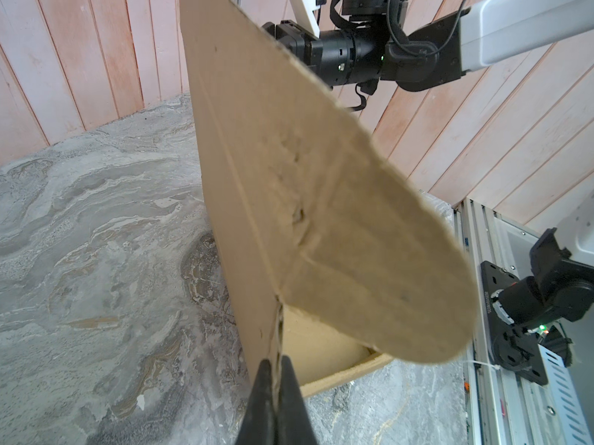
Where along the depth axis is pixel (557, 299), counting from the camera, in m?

roughly 0.374 m

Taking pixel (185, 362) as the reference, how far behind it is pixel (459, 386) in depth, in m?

roughly 0.089 m

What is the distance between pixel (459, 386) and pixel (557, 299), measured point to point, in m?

roughly 0.178 m

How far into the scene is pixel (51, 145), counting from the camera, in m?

roughly 0.387 m

